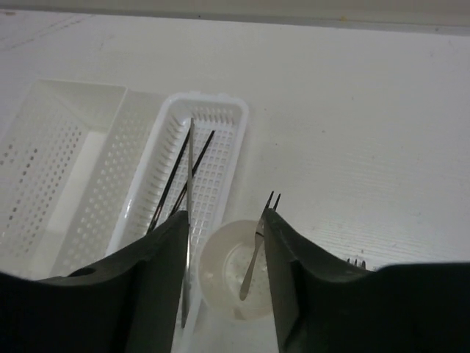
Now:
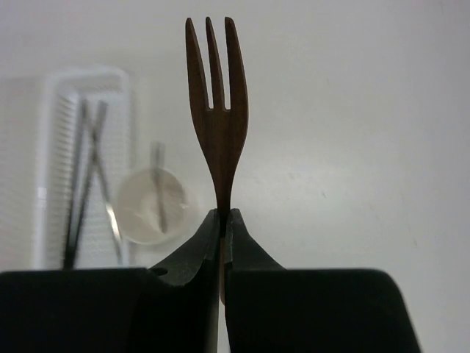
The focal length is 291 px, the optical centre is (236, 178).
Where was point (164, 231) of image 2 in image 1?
[242, 297]
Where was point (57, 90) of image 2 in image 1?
[172, 109]
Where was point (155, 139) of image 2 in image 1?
[258, 184]
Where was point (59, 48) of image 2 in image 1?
[185, 71]
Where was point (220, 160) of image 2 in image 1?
moved
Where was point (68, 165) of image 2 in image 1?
[159, 189]
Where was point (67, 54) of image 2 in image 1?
[191, 77]
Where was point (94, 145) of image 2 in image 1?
[189, 173]
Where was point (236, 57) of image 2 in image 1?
moved
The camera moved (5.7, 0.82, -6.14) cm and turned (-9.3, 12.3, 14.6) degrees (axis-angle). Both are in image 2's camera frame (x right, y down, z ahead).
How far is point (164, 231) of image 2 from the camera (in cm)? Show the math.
Same point in image 1: (242, 297)
Lens distortion: small
Without the rotation = (242, 297) rotated by (9.3, -12.3, -14.6) degrees = (204, 249)
Shift in x = 204 - 164 = 40 px
Pixels from centre = 204 - 236 = -32 px
Depth = (focal length · move right - pixels from centre · move ahead) / shift = (291 · 5.7 - (-32) · (-6.14)) / 40 = (1658.7 - 196.48) / 40 = 1462.22 / 40 = 36.6 cm
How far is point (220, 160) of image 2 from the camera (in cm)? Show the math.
Same point in image 1: it moved, so can't triangulate
Depth ≈ 12.6 cm
